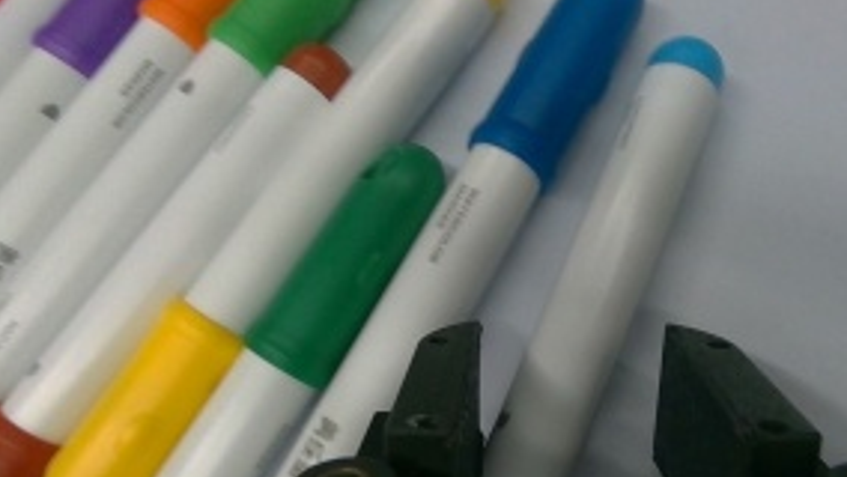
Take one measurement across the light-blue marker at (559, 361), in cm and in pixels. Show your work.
Real size ≈ 1.5 cm
Endpoints: (528, 349), (608, 382)
Size in the image = sqrt((608 - 528)^2 + (382 - 349)^2) = 87 px
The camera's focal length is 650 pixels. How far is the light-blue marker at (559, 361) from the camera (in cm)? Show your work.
Distance = focal length * real size / size in the image = 650 * 1.5 / 87 = 11.2 cm
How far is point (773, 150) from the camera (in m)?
0.125
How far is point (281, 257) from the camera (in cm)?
11.7
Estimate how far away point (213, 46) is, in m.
0.130
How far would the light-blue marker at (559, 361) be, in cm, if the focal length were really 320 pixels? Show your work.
Distance = focal length * real size / size in the image = 320 * 1.5 / 87 = 5.5 cm
